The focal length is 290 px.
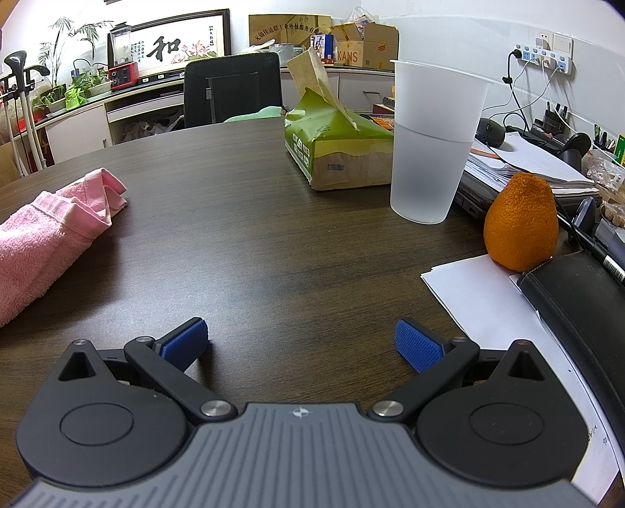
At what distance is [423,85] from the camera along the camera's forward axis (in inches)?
6.44

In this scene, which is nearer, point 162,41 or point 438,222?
point 438,222

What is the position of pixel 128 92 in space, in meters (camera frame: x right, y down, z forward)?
(-0.888, -0.833, 1.110)

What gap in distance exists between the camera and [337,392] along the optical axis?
128 millimetres

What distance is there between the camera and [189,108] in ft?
3.60

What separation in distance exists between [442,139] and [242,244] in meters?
0.17

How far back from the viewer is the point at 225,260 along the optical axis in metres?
0.20

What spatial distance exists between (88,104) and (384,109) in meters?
1.49

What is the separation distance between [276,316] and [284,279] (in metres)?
0.03

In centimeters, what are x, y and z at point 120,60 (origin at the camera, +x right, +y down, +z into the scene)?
(-112.5, -120.5, 121.6)

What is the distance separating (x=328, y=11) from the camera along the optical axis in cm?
152.3

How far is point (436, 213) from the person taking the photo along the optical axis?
23.2cm

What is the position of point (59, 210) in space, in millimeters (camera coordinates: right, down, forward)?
(-187, -36, 162)

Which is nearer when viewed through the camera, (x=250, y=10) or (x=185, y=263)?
(x=185, y=263)

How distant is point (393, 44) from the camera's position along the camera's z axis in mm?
1337

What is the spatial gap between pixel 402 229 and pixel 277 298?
123mm

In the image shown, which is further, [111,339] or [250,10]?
[250,10]

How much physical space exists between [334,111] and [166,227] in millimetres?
207

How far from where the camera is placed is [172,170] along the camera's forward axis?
337 mm

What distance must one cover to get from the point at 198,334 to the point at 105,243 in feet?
0.55

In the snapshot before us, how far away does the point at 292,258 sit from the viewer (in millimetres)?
204

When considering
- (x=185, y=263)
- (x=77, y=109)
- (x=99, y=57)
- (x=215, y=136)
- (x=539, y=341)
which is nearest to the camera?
(x=539, y=341)

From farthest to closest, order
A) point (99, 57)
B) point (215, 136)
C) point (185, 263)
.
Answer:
1. point (99, 57)
2. point (215, 136)
3. point (185, 263)
